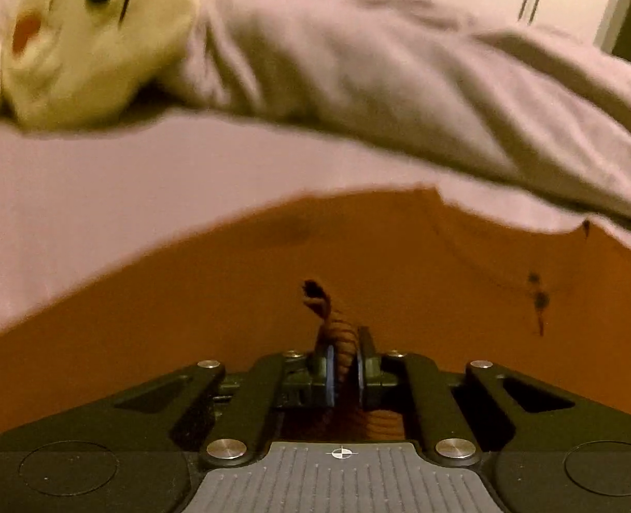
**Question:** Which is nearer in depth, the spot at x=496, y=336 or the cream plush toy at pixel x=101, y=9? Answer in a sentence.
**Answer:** Pretty sure it's the spot at x=496, y=336.

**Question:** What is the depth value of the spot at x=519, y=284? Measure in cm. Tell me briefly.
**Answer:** 27.1 cm or so.

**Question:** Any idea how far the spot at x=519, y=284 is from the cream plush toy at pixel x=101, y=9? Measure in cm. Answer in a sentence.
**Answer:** I get 45.8 cm.

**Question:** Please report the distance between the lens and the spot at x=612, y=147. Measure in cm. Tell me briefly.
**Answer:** Roughly 32.9 cm.

